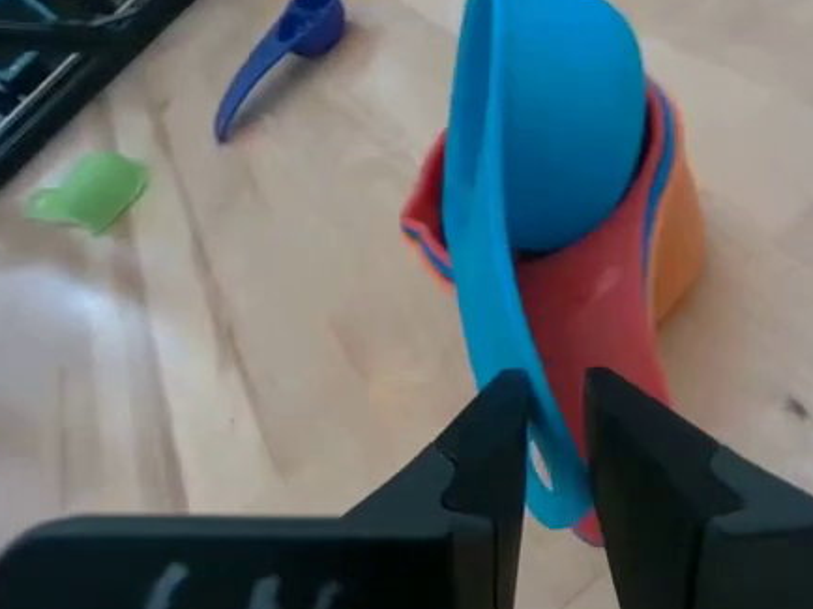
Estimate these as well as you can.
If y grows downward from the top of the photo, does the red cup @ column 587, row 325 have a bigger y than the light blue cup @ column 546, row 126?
Yes
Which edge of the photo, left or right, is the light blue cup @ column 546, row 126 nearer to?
Right
